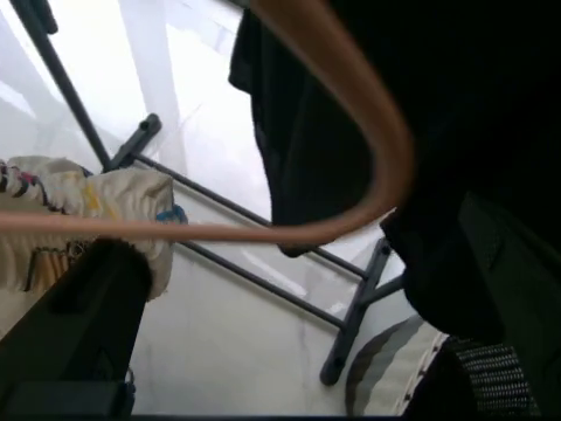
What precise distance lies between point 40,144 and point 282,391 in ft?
3.106

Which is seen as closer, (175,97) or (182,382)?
(182,382)

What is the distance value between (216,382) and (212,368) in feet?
0.113

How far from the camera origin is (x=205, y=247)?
101.9 cm

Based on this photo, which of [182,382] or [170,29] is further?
[170,29]

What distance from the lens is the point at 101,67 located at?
1.228 m

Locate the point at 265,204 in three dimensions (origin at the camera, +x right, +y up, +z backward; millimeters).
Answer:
(-41, 19, -1117)

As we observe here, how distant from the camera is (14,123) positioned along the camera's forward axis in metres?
1.091

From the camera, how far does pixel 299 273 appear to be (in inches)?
41.94

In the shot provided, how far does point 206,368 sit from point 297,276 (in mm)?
336

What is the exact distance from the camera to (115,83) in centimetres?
121.3

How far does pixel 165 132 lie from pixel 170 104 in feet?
0.358

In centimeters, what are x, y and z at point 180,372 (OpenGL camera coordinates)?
(-23.5, -38.3, -89.3)

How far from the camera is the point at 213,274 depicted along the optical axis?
39.44 inches

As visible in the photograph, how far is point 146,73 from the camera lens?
4.110 feet

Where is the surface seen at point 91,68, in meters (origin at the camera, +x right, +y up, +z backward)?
(-0.606, 0.457, -1.218)

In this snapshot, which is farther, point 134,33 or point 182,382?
point 134,33

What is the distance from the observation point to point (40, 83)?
1.159 m

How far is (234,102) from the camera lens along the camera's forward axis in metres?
1.250

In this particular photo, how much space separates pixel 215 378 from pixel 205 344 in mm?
83

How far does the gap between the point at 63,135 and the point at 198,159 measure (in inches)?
15.37
